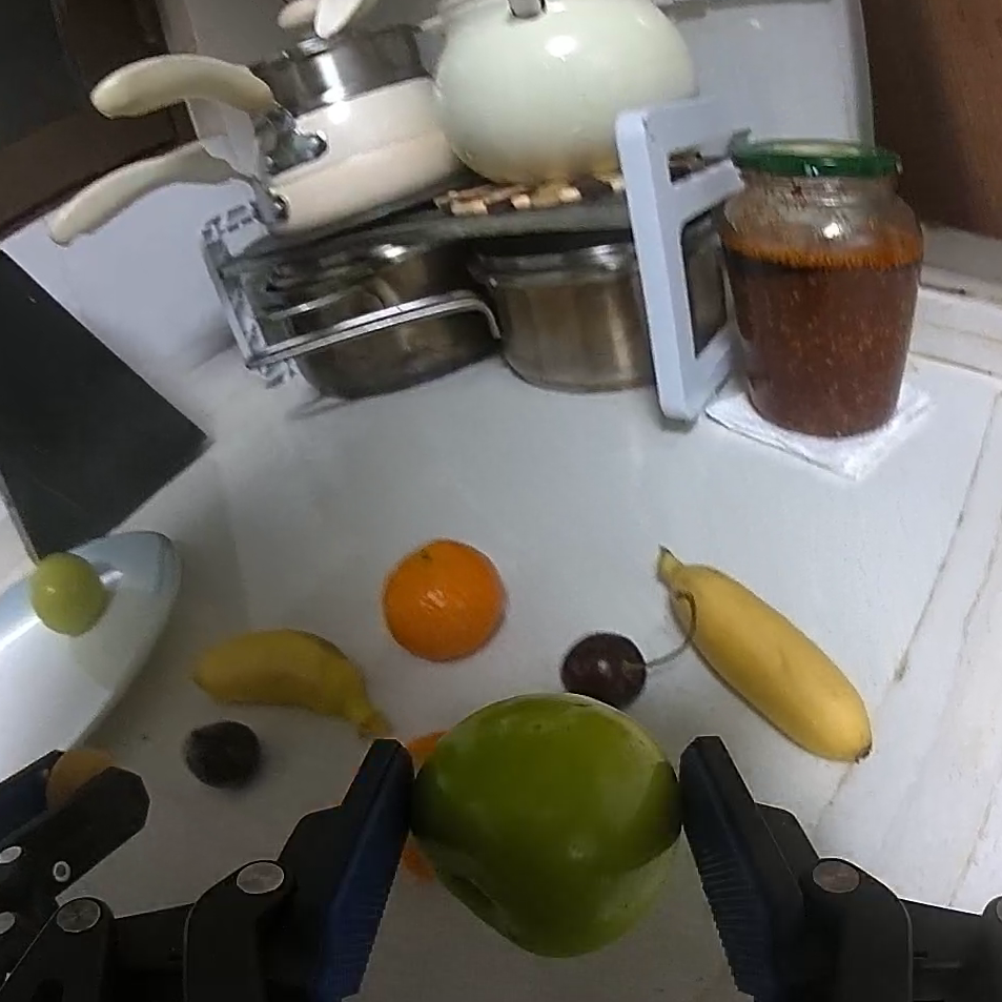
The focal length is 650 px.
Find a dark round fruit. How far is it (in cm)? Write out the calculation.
Position in the image: (601, 667)
Edge pixels: (567, 653), (645, 680)
Size in the image = sqrt((645 - 567)**2 + (680 - 653)**2) = 83 px
Actual size ~ 2.8 cm
Distance = focal length * actual size / size in the image = 650 * 2.8 / 83 = 21.9 cm
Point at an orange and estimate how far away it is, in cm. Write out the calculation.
Position in the image: (444, 595)
Edge pixels: (390, 631), (497, 572)
Size in the image = sqrt((497 - 390)**2 + (631 - 572)**2) = 122 px
Actual size ~ 4.6 cm
Distance = focal length * actual size / size in the image = 650 * 4.6 / 122 = 24.5 cm
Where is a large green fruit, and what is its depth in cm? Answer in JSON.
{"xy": [544, 810], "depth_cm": 9.9}
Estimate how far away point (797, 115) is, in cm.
31.5
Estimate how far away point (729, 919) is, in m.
0.084
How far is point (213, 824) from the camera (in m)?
0.213
